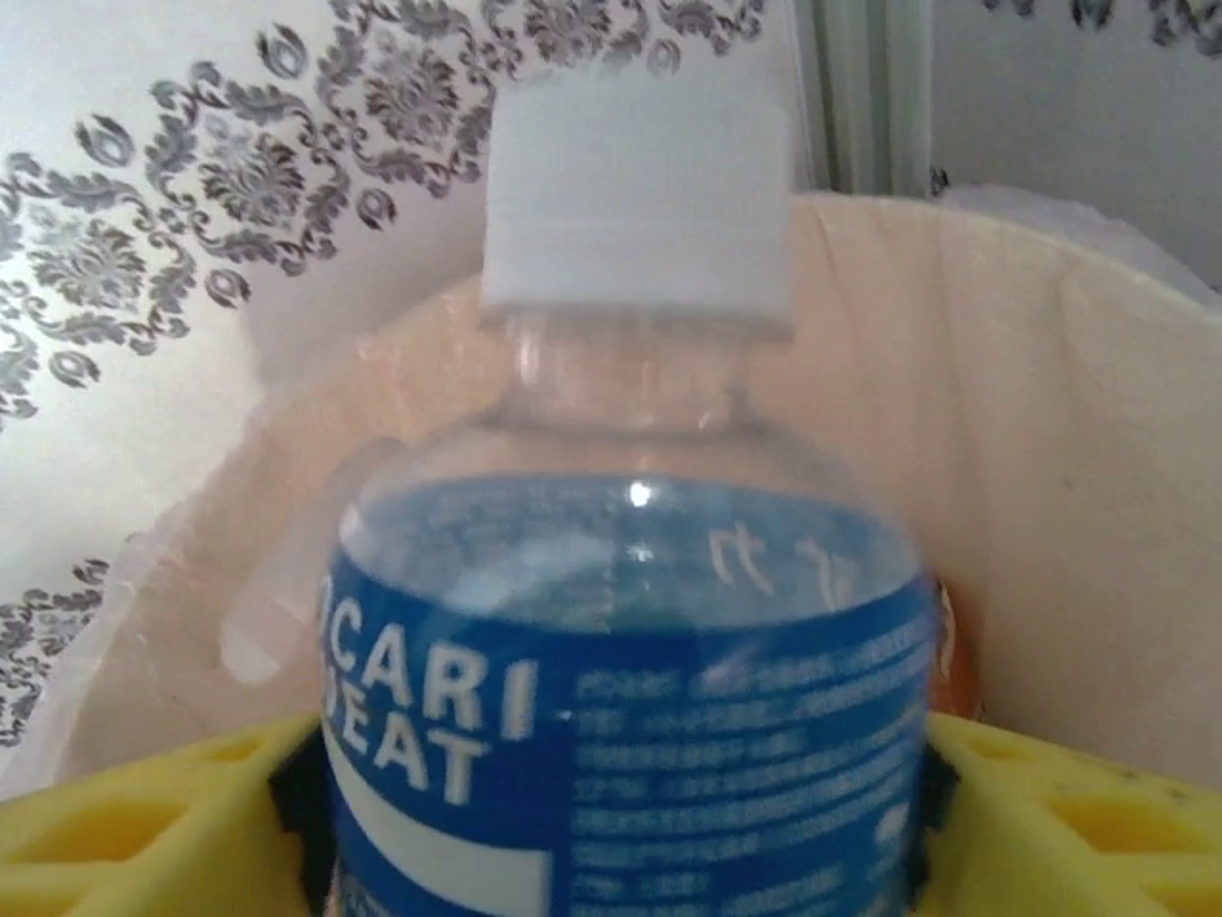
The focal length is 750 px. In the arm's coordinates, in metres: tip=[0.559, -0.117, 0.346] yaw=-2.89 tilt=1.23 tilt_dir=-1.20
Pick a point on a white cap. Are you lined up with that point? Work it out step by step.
White cap: pixel (638, 186)
Going straight down, the gripper lands at: (616, 750)
Error right in the picture ≈ 0.020 m
Error up in the picture ≈ 0.037 m
Picture right, in the arm's axes = (cos(yaw), sin(yaw)) = (cos(-2.89), sin(-2.89)) = (-0.969, -0.249)
Picture up, in the arm's axes = (-sin(yaw), cos(yaw)) = (0.249, -0.969)
Move = error right × picture right + error up × picture up = 0.020 × (-0.969, -0.249) + 0.037 × (0.249, -0.969) = (-0.010, -0.041) m
New position = tip + move = (0.559, -0.117) + (-0.010, -0.041) = (0.549, -0.158) m
Distance to move = √((-0.010)² + (-0.041)²) = 0.042 m
Lined up (within 0.02 m)? 0.042 ≥ 0.02, so no
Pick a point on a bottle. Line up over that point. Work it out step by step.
Bottle: pixel (631, 625)
Going straight down, the gripper lands at: (616, 750)
Error right in the picture ≈ 0.012 m
Error up in the picture ≈ -0.004 m
Picture right, in the arm's axes = (cos(yaw), sin(yaw)) = (cos(-2.89), sin(-2.89)) = (-0.969, -0.249)
Picture up, in the arm's axes = (-sin(yaw), cos(yaw)) = (0.249, -0.969)
Move = error right × picture right + error up × picture up = 0.012 × (-0.969, -0.249) + (-0.004) × (0.249, -0.969) = (-0.013, 0.001) m
New position = tip + move = (0.559, -0.117) + (-0.013, 0.001) = (0.546, -0.116) m
Distance to move = √((-0.013)² + 0.001²) = 0.013 m
Already lined up (within 0.02 m)? 0.013 < 0.02, so yes
